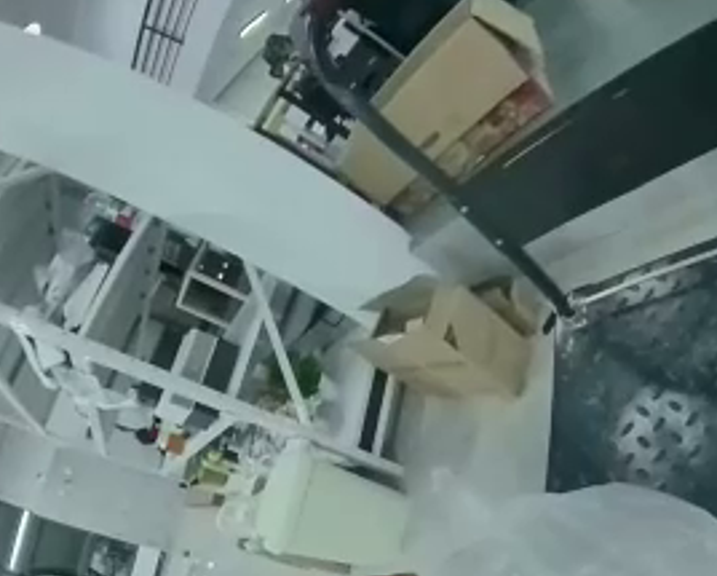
depth of pixel 654,263
666 millimetres.
Which of the two, pixel 715,357 or pixel 287,371, is further from the camera?
Pixel 287,371.
Which would the camera see as farther away: pixel 688,288 or pixel 426,518?
Pixel 426,518.
depth check: pixel 330,156 vs pixel 236,360, which is farther
Pixel 330,156.
